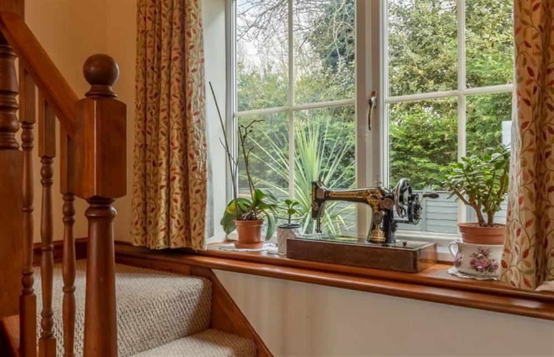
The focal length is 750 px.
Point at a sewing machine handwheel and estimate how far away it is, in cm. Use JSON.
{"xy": [402, 197], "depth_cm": 225.1}
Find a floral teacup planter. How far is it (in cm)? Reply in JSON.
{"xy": [476, 258], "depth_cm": 215.3}
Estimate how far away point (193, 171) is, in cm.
261.7
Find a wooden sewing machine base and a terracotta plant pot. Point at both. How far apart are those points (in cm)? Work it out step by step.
Wooden sewing machine base: at (363, 253), depth ≈ 231.8 cm
Terracotta plant pot: at (482, 233), depth ≈ 214.9 cm
Offset in the image plane ≈ 33.4 cm
Depth offset = 231.8 - 214.9 = 16.9 cm
Total distance = √(offset in the image plane² + depth offset²) = √(33.4² + 16.9²) = 37.4 cm
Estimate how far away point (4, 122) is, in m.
1.959
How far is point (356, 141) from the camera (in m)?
2.526
